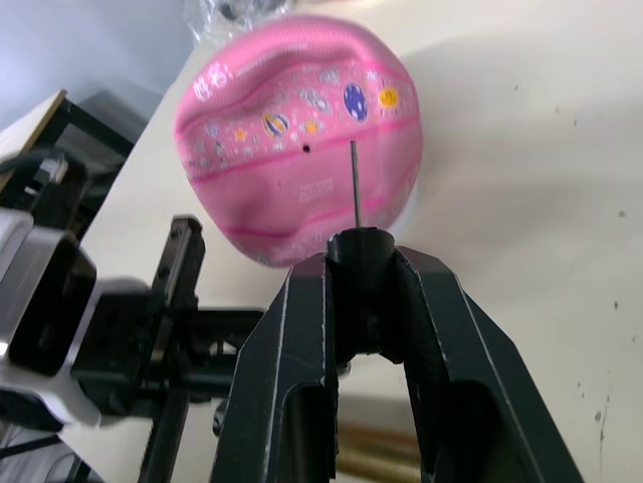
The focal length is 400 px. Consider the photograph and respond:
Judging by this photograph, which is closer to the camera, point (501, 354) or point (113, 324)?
point (501, 354)

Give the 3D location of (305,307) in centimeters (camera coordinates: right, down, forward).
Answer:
(-0.3, 1.2, 7.2)

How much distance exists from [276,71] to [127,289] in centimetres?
15.7

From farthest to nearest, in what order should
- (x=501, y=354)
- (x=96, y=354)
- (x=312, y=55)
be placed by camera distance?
(x=312, y=55)
(x=96, y=354)
(x=501, y=354)

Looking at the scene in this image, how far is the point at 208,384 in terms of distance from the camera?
151 mm

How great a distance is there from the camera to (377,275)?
0.286 ft

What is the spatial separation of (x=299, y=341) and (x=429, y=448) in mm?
29

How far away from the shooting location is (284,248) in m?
0.275

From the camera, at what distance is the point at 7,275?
121mm

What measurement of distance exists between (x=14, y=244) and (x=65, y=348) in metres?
0.043

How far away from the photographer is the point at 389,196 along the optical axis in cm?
23.2

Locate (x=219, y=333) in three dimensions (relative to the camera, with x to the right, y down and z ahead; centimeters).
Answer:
(-4.3, 4.0, 16.4)

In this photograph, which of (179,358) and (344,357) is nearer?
(344,357)

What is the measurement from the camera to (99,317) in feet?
0.505

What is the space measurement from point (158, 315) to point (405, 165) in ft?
0.514

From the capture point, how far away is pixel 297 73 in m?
0.243

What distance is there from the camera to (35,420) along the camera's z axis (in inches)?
6.54

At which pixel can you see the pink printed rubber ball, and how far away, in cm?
(302,130), 26.0 cm
